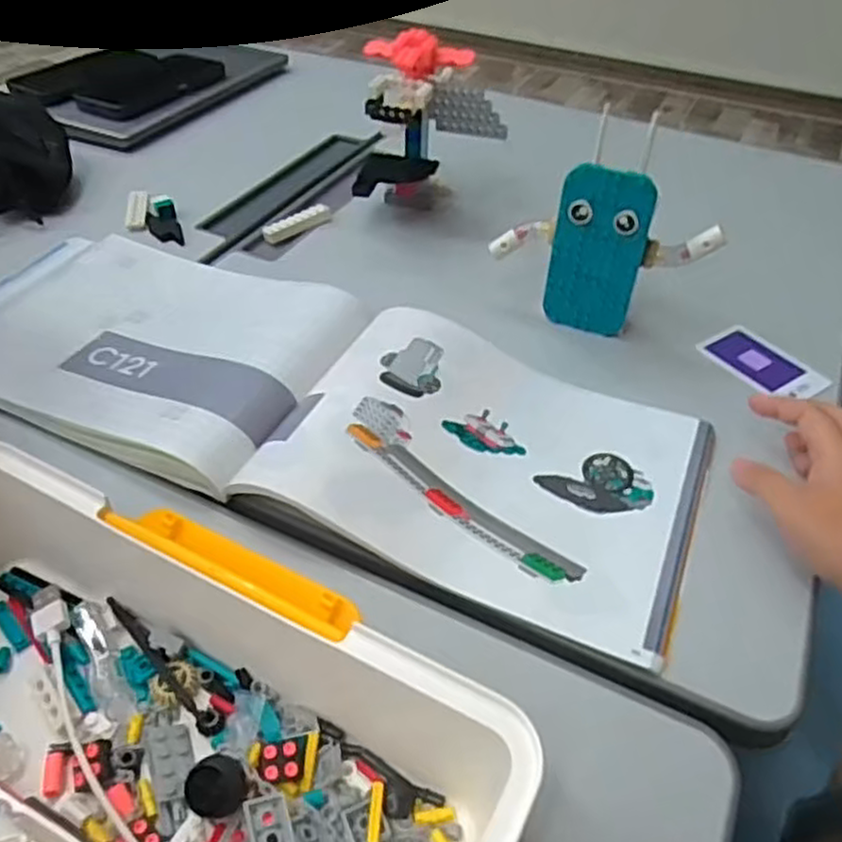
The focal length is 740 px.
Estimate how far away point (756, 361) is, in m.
0.538
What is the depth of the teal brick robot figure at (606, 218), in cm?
52.4
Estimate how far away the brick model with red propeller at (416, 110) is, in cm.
64.9
